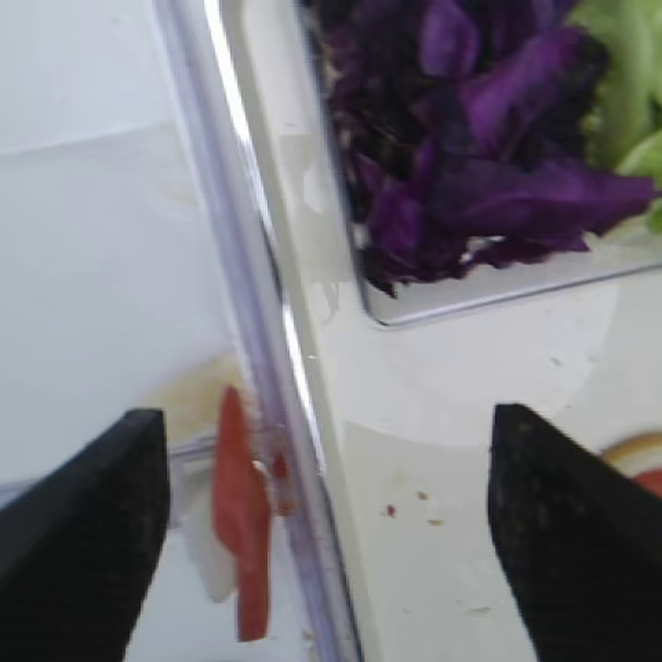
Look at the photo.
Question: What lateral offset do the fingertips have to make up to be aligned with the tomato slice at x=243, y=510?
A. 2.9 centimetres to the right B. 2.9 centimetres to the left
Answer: B

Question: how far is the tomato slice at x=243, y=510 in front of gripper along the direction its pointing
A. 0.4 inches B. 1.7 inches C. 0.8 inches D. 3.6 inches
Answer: D

